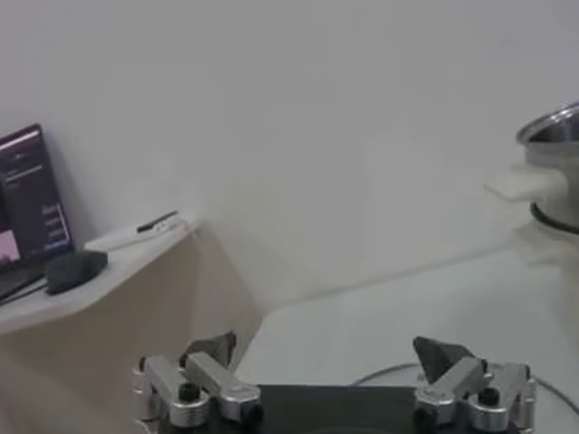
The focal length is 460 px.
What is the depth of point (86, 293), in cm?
53.3
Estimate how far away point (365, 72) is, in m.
0.703
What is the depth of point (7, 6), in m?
0.781
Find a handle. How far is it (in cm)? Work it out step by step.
Location: (529, 183)
Opposite edges: (485, 186), (565, 180)
Size in pixels = sqrt((565 - 485)^2 + (186 - 180)^2) = 80 px
Actual size: about 6.5 cm
Distance = focal length * actual size / size in pixels = 460 * 6.5 / 80 = 37.4 cm
